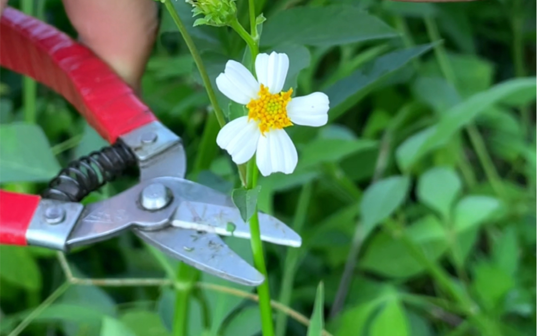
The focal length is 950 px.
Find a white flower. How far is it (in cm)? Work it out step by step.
Position in the image: (266, 113)
Opposite edges: (259, 54), (273, 171)
Apparent span = √((273 - 259)² + (171 - 54)²) = 118 px
Actual span ≈ 3.3 cm
Depth = focal length × actual span / apparent span = 950 × 3.3 / 118 = 26.6 cm
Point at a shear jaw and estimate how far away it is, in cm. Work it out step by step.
Position in the image: (180, 224)
Opposite edges: (85, 208), (299, 244)
Apparent span = √((299 - 85)² + (244 - 208)²) = 217 px
Actual span ≈ 7.0 cm
Depth = focal length × actual span / apparent span = 950 × 7.0 / 217 = 30.6 cm
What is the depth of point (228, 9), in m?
0.255
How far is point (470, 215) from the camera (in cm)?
40.5
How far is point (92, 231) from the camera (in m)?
0.306
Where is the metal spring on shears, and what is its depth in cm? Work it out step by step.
Position in the image: (90, 172)
Opposite edges: (44, 197), (130, 151)
Apparent span = √((130 - 44)² + (197 - 151)²) = 98 px
Actual span ≈ 3.3 cm
Depth = focal length × actual span / apparent span = 950 × 3.3 / 98 = 32.0 cm
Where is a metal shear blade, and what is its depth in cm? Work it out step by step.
Position in the image: (225, 216)
Opposite edges: (180, 202), (300, 241)
Apparent span = √((300 - 180)² + (241 - 202)²) = 126 px
Actual span ≈ 4.1 cm
Depth = focal length × actual span / apparent span = 950 × 4.1 / 126 = 30.9 cm
